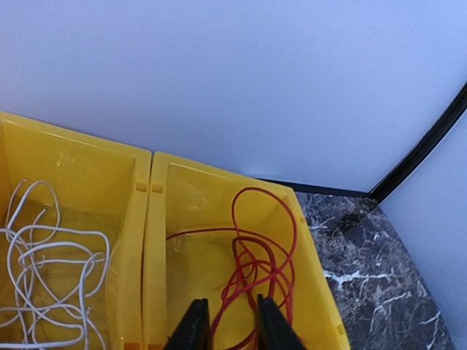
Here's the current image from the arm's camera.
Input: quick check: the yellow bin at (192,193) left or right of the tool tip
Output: left
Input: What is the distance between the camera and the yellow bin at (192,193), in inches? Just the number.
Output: 7.0
